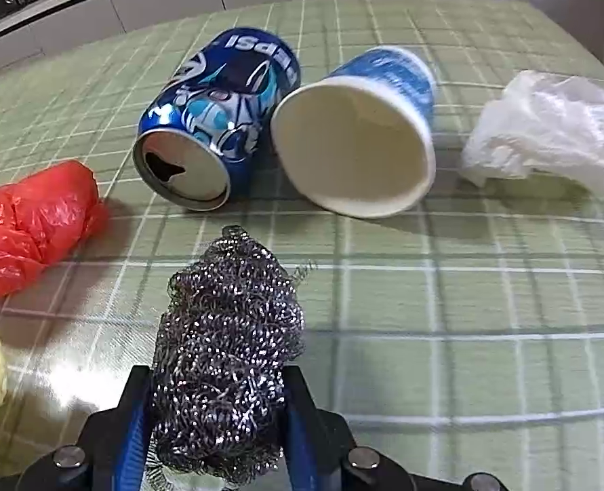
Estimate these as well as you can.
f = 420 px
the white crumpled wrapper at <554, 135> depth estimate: 161 millimetres
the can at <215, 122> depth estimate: 178 millimetres
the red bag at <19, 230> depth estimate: 168 millimetres
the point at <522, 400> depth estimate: 134 millimetres
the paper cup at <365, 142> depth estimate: 173 millimetres
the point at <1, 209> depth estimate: 168 millimetres
